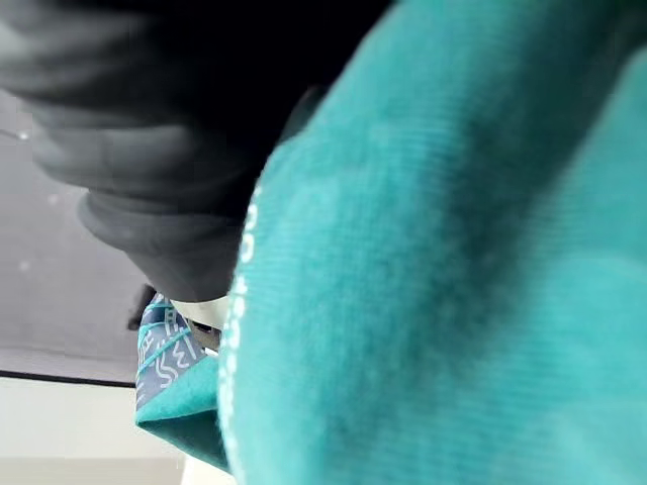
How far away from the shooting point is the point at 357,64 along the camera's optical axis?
2.28 inches

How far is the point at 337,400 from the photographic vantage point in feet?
0.162

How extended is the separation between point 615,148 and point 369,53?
0.150 feet

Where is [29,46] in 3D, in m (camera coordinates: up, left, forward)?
(0.050, 0.068, 0.070)

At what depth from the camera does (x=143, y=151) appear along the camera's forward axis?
0.078m

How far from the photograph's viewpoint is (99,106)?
2.83 inches

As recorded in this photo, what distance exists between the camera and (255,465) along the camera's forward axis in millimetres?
52

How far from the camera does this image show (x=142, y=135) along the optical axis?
3.05 inches

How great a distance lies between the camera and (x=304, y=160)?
5.8 cm

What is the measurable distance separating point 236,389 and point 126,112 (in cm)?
6.8

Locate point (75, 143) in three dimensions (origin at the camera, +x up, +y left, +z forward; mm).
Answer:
(30, 64, 81)

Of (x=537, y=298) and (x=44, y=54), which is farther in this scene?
(x=44, y=54)

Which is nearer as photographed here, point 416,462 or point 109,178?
point 416,462

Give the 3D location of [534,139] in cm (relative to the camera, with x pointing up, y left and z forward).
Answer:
(2.0, -3.8, 5.3)

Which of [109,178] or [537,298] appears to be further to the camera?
[109,178]

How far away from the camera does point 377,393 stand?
49 millimetres

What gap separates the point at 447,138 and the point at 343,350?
3.9cm

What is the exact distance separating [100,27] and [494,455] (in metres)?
0.111

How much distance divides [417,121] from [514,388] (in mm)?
46

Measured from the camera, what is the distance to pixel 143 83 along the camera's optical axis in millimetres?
67
